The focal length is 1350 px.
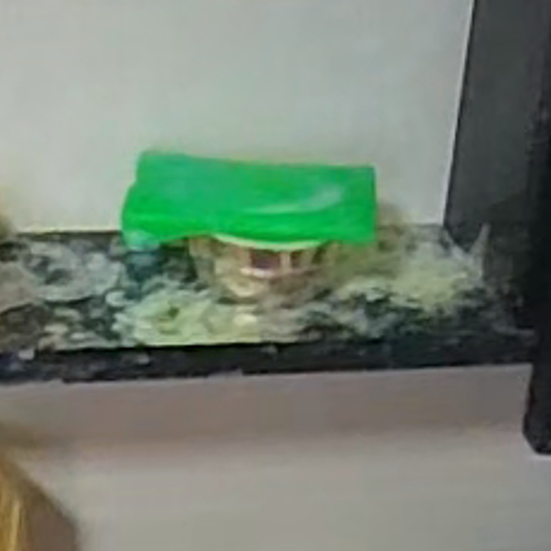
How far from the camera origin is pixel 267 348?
0.55 m

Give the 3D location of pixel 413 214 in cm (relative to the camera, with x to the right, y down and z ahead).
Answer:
(6.6, -2.9, 64.8)

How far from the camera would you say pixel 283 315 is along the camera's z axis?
1.861ft

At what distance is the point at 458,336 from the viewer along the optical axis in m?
0.57

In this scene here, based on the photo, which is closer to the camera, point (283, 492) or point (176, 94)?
point (176, 94)

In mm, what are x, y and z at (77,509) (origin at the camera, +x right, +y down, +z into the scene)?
(-101, 118, 692)

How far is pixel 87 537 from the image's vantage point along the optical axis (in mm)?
698

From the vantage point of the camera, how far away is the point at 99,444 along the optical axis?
687 mm

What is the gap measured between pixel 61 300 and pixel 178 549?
0.21 meters

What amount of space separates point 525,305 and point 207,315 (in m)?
0.13

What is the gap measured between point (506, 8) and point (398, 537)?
30.6 cm

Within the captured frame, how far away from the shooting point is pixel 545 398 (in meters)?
0.57

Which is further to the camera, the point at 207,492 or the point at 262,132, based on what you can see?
the point at 207,492

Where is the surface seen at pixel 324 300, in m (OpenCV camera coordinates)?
(0.021, 0.011, 0.578)

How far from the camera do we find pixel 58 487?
0.69 meters

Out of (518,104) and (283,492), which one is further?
(283,492)

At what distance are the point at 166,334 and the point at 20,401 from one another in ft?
0.46

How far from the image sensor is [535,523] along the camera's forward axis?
28.70 inches

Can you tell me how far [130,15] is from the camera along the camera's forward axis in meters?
0.58

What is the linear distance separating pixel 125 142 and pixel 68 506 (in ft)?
0.65

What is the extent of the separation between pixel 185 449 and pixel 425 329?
190 mm
